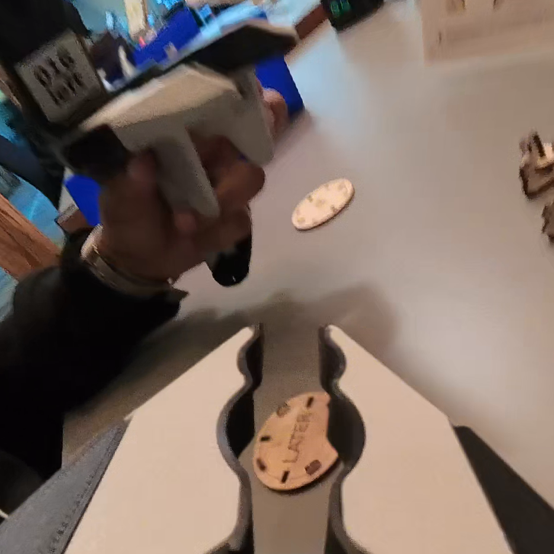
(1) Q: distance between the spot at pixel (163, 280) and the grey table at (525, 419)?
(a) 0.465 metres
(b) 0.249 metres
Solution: (b) 0.249 metres
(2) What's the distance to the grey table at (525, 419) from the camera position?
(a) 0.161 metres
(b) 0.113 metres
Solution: (a) 0.161 metres
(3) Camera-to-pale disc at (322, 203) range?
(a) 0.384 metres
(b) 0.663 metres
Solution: (a) 0.384 metres
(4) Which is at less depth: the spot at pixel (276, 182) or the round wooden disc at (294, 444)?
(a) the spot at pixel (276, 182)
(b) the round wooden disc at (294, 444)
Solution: (b) the round wooden disc at (294, 444)
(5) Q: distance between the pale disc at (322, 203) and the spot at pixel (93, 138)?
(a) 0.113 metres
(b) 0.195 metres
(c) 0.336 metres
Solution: (b) 0.195 metres
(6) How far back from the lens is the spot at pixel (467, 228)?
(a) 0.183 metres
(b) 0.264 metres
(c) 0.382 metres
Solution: (b) 0.264 metres
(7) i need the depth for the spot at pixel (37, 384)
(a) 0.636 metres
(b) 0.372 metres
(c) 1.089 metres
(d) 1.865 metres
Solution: (b) 0.372 metres
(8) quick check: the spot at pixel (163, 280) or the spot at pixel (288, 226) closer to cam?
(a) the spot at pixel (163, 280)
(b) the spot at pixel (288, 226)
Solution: (a) the spot at pixel (163, 280)
